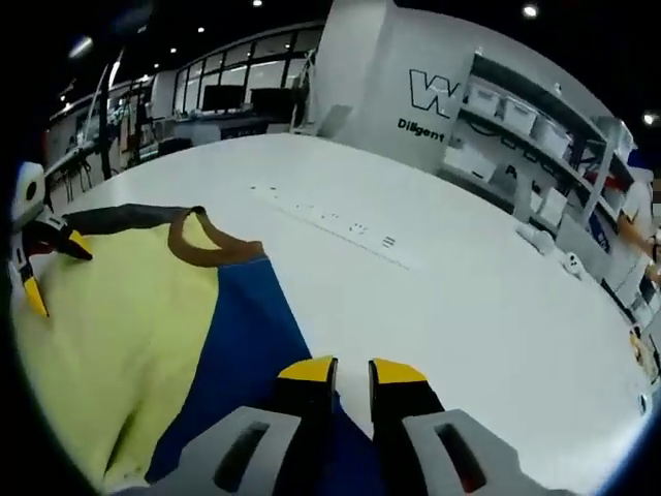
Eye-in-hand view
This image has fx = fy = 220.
deeper of point [459, 245] and point [435, 101] ... point [435, 101]
deeper of point [238, 131] and point [240, 178] ... point [238, 131]
deeper of point [387, 119] and point [222, 284] ... point [387, 119]
point [435, 101] to point [459, 245] straight line ... 226.1 centimetres
